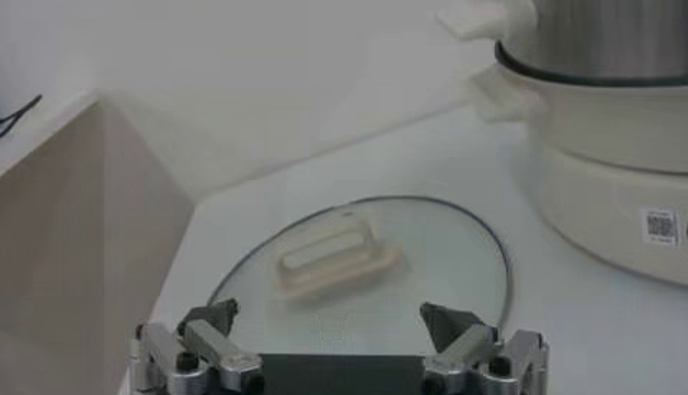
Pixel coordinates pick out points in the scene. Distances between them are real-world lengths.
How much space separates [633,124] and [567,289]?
5.21 inches

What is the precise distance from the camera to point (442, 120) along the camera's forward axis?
641 mm

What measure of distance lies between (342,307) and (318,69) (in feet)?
1.149

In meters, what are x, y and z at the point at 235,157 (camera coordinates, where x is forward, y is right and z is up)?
(0.691, -0.161, 0.058)

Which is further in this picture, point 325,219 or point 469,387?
point 325,219

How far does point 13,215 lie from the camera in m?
0.715

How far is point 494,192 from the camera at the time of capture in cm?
47.3

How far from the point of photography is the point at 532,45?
11.81 inches

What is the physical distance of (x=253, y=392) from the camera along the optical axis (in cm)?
14.1

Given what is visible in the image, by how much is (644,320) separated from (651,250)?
0.149 ft

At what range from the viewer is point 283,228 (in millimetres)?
549

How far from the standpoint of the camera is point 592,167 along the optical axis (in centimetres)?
31.8

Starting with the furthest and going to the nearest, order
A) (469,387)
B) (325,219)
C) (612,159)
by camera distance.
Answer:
(325,219) > (612,159) > (469,387)

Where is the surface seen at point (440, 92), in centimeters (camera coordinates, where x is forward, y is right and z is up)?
(65.5, 13.0, 14.2)

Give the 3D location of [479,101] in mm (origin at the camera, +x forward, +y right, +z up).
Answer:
(356, 99, 71)

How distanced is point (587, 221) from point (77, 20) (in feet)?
2.069

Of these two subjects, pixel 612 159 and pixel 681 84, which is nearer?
pixel 681 84

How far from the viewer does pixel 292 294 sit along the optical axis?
39.7cm

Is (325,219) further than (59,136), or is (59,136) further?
(59,136)

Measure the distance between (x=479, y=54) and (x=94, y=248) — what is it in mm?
656

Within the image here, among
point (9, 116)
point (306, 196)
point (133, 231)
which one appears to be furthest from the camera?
point (133, 231)

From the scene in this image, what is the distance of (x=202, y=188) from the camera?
711mm

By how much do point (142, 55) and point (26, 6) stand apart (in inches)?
6.18
